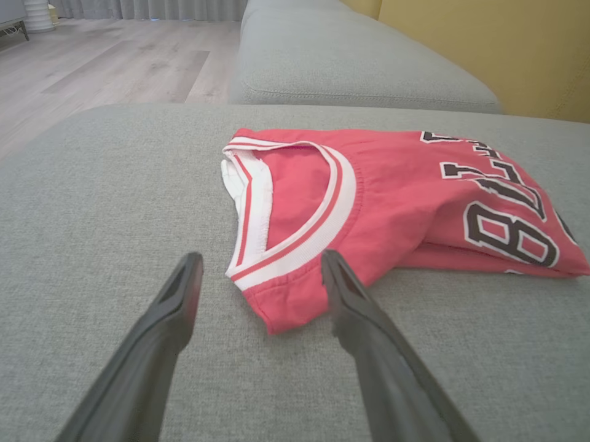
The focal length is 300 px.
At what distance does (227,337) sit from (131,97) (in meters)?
1.554

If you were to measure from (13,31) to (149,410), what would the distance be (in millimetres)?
3522

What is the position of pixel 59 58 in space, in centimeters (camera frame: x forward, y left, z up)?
(176.7, 151.2, 106.1)

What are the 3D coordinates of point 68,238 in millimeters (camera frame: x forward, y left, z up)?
(189, 156, -12)

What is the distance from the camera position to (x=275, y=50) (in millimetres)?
693

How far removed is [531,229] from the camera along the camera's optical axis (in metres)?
0.186

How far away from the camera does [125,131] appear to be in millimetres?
316

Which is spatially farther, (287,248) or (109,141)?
(109,141)

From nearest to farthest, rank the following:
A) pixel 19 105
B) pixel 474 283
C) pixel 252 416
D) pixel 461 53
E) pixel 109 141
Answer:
pixel 252 416
pixel 474 283
pixel 109 141
pixel 461 53
pixel 19 105

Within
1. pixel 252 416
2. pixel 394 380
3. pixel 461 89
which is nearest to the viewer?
pixel 394 380

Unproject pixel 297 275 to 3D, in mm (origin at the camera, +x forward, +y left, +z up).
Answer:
(161, -1, -29)

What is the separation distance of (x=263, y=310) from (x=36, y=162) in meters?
0.280

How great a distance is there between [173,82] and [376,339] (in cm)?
179.1

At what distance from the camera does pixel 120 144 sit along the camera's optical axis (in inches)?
11.38

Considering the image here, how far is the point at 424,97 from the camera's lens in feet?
1.978

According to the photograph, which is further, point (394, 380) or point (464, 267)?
point (464, 267)

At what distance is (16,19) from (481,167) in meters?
3.205

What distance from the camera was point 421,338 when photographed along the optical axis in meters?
0.165

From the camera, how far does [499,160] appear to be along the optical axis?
0.232m

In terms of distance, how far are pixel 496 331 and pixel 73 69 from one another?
2.210 m

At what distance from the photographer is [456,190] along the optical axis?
183 mm

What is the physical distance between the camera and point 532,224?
0.617 feet
